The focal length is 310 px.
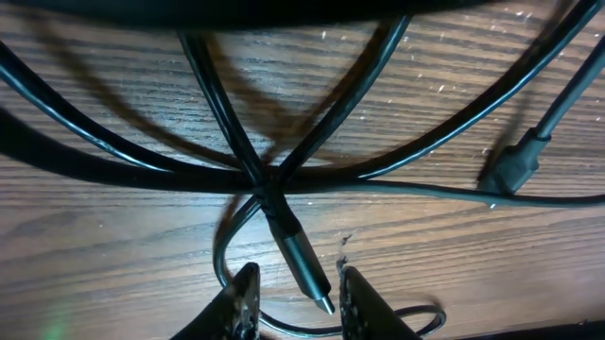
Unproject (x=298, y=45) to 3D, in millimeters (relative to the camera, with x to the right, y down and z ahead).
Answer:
(-1, -32, 78)

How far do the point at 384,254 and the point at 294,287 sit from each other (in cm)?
5.2

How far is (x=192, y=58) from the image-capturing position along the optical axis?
7.5 cm

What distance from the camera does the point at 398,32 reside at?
0.255 ft

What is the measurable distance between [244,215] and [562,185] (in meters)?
0.145

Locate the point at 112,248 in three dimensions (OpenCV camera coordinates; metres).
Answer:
(-0.076, 0.031, 0.122)

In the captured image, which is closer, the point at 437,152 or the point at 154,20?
the point at 154,20

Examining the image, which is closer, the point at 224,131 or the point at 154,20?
the point at 154,20

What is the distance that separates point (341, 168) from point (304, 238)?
2.8 centimetres

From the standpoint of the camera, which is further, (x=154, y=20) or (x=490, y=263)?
(x=490, y=263)

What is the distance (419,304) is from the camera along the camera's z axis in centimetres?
21.7

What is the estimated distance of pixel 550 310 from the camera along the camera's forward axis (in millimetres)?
275

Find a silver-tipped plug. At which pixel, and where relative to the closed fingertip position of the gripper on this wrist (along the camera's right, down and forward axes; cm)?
(304, 264), offset (0.1, -0.1, 1.2)

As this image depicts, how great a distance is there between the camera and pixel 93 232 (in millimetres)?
114

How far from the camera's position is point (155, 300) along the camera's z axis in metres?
0.156

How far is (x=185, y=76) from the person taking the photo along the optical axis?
7.9cm

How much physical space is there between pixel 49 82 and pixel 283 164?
0.213ft

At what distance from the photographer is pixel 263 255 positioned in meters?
0.142
